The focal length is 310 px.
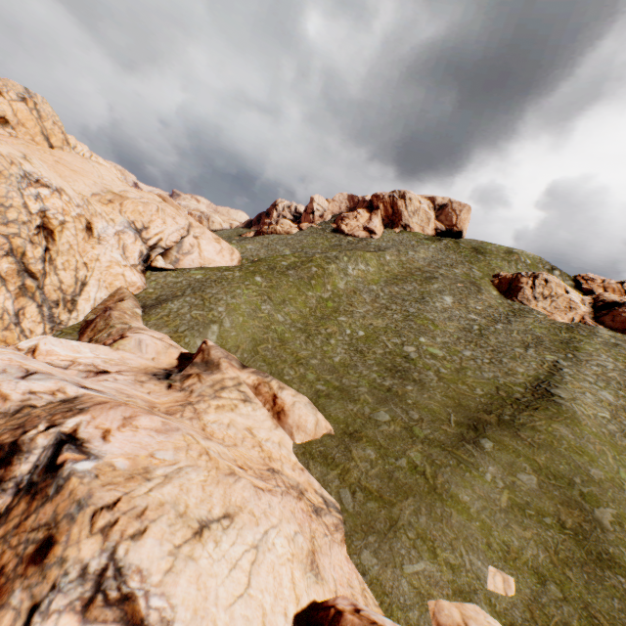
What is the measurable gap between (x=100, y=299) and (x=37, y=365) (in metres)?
19.4

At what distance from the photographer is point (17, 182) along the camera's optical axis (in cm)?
2203

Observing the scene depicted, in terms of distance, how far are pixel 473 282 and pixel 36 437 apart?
197 feet

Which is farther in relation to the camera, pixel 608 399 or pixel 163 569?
pixel 608 399

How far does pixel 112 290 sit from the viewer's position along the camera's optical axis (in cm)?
3127

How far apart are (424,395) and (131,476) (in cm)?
2195

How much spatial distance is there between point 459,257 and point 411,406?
2141 inches

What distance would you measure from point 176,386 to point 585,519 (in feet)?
73.6

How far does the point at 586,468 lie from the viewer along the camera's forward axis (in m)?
18.3

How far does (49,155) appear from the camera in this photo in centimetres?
3462

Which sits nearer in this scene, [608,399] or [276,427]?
[276,427]

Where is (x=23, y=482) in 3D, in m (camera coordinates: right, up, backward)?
(-7.59, -4.46, -8.22)

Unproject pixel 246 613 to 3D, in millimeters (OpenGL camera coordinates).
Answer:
(-1577, -7185, -7477)

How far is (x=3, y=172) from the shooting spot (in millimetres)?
21375

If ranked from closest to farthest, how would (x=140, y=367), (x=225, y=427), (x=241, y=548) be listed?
(x=241, y=548) → (x=225, y=427) → (x=140, y=367)

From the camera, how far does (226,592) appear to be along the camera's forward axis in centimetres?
744

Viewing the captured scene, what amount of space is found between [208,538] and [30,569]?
3576mm

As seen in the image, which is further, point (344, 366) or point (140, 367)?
point (344, 366)

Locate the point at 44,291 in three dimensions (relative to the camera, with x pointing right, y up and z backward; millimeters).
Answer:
(-20976, 1643, -24453)

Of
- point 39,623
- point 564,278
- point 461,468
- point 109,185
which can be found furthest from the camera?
point 564,278

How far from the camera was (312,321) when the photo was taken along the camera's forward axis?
120 feet

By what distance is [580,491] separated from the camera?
55.6ft

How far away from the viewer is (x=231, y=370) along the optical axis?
2130cm
